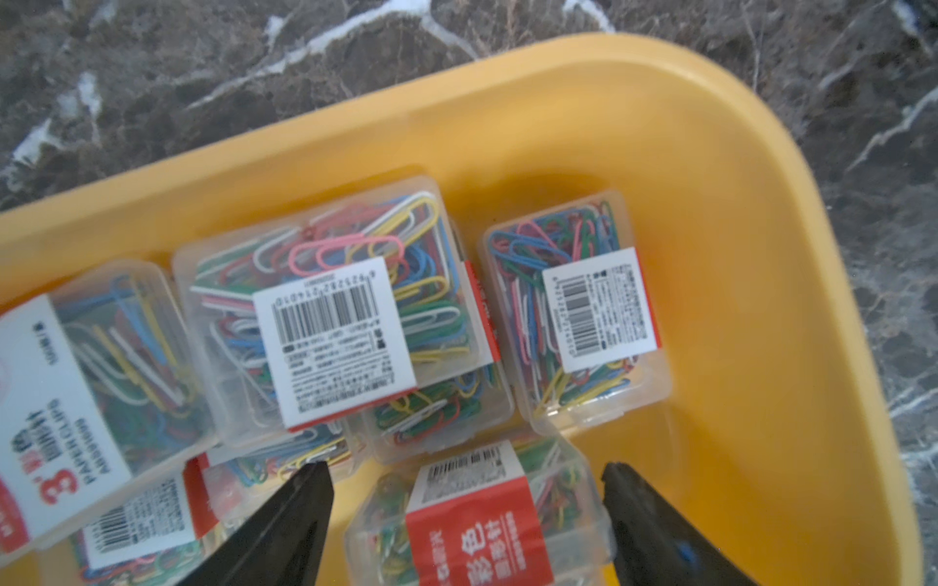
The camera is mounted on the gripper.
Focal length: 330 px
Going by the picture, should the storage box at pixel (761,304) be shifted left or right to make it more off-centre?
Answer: right
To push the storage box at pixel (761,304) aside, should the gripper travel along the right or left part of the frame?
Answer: right
